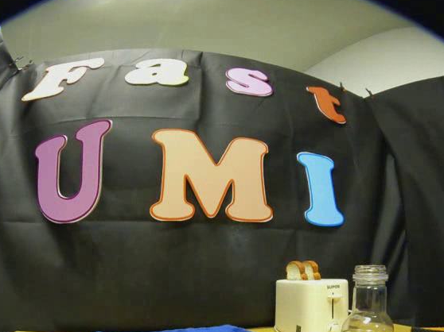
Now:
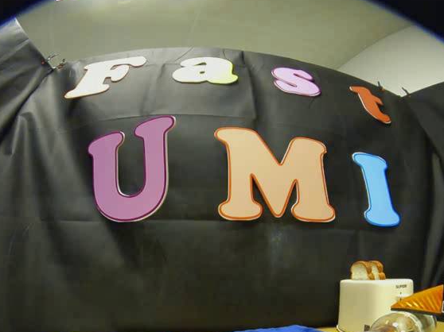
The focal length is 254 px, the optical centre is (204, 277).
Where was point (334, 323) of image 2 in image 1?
[272, 323]
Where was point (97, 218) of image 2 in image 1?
[39, 220]
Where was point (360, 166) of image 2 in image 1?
[304, 166]
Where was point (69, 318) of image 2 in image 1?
[14, 316]
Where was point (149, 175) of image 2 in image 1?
[85, 177]
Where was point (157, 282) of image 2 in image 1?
[93, 282]
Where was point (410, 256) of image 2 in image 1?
[354, 256]
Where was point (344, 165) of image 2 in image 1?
[287, 165]
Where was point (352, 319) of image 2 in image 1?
[285, 320]
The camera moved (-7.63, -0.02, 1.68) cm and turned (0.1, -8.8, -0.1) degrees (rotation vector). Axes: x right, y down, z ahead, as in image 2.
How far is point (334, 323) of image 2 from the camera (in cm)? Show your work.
In image 1: (272, 323)
Lens distortion: too large to triangulate
Depth by eye ≈ 68.8 cm
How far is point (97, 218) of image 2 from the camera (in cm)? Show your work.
In image 1: (39, 220)
Lens distortion: too large to triangulate
Depth by eye ≈ 63.8 cm
